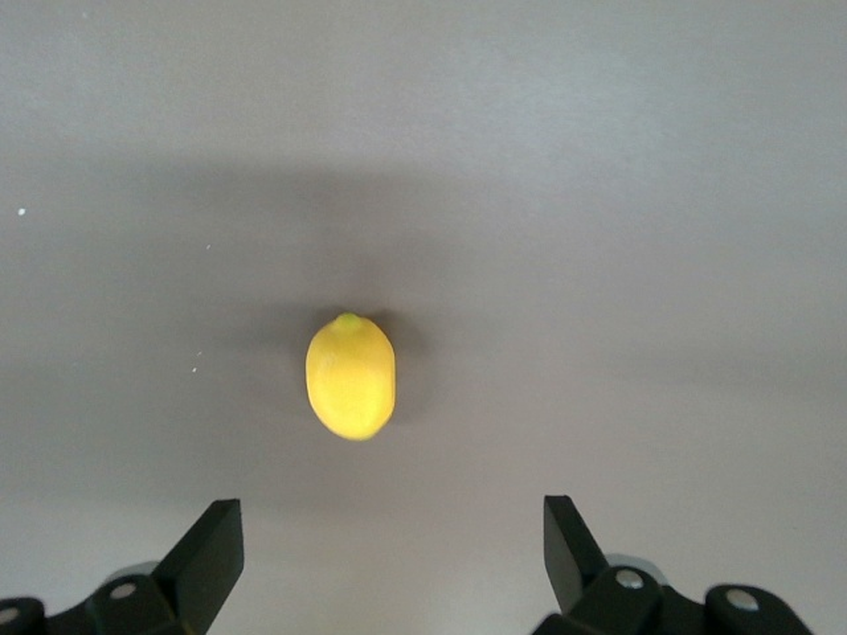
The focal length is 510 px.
How far does the hand need to go straight ahead to be even with the lemon @ 351,353? A rough figure will do.
17 cm
Check: the lemon @ 351,353 lies to the left of the end effector? (yes/no)
yes
